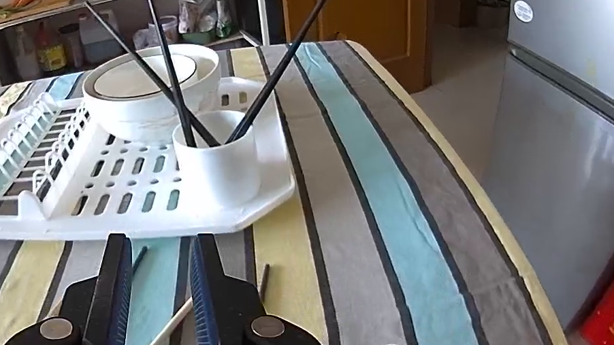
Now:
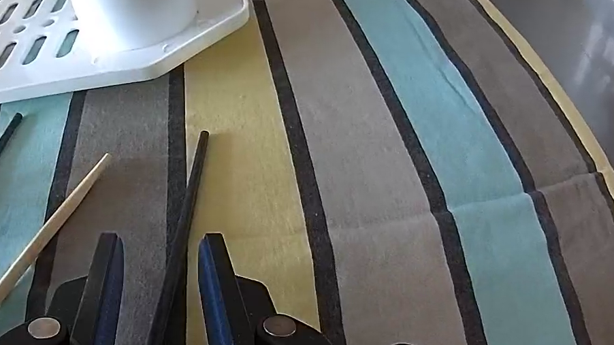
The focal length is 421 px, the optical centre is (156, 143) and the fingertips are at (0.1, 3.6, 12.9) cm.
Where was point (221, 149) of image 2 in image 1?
[276, 276]
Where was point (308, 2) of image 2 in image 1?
[332, 175]
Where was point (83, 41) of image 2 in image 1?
[184, 200]
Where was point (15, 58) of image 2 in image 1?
[134, 206]
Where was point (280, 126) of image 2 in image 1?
[311, 261]
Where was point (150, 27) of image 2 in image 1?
[233, 196]
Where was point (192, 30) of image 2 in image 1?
[259, 199]
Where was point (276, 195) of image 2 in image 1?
[308, 302]
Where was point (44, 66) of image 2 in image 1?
[159, 216]
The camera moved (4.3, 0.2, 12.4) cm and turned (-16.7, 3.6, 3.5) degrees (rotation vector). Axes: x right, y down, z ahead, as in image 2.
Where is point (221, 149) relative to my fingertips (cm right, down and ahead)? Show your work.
In image 1: (276, 276)
Lens distortion: too large to triangulate
Depth by eye ≈ 16.9 cm
Right of the camera = (x - centre x) × depth / focal length = (221 - 156) × 16.9 / 421 = 2.6 cm
Down from the camera = (y - centre y) × depth / focal length = (149 - 143) × 16.9 / 421 = 0.2 cm
From the fingertips = (right, down, depth) - fingertips = (2.6, 0.2, 16.9) - (0.1, 3.6, 12.9) = (2.5, -3.4, 4.0) cm
Between the fingers? no
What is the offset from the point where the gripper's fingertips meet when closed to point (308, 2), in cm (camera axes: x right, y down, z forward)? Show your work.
In image 1: (332, 175)
Lens distortion: too large to triangulate
Depth by eye ≈ 23.1 cm
Right of the camera ≈ 9.2 cm
Down from the camera ≈ -8.5 cm
From the fingertips = (right, down, depth) - fingertips = (9.2, -8.5, 23.1) - (0.1, 3.6, 12.9) = (9.1, -12.1, 10.2) cm
Between the fingers? no
